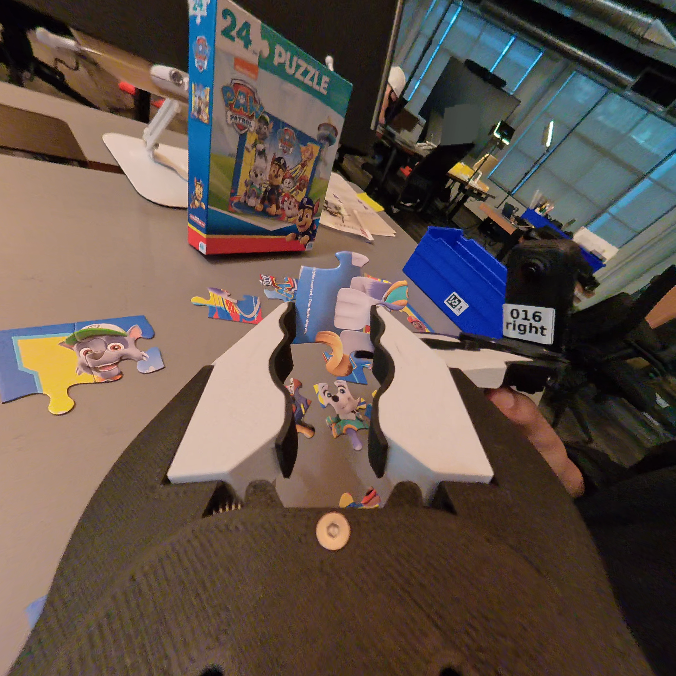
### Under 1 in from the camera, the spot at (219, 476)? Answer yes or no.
No.

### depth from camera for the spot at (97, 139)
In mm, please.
Estimated at 386 mm.

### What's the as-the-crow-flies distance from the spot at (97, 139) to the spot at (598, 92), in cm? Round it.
~730 cm

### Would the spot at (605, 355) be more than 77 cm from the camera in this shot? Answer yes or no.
Yes.

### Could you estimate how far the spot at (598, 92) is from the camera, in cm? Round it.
Maybe 465 cm.

